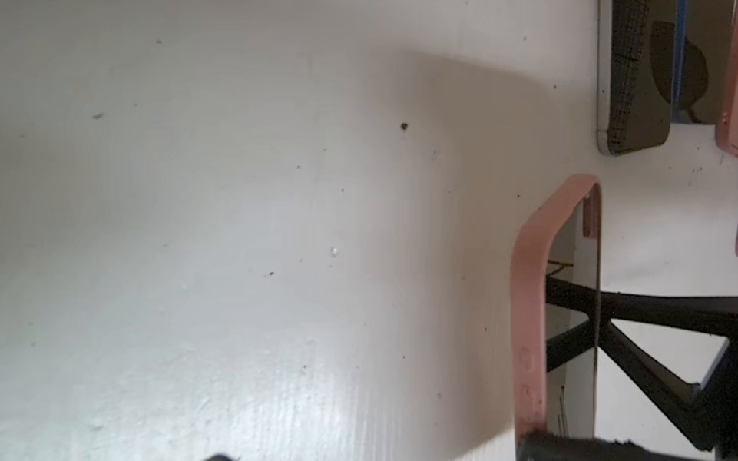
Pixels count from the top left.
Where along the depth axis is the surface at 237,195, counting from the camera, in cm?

Depth: 16.7 cm.

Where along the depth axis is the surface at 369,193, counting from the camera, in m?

It's about 0.191 m away.

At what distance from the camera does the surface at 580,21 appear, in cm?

23.7 cm from the camera.

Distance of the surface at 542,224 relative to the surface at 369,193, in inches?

That's roughly 2.7 in.

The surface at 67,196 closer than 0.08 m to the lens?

No

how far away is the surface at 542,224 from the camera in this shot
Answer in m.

I'd estimate 0.147 m.

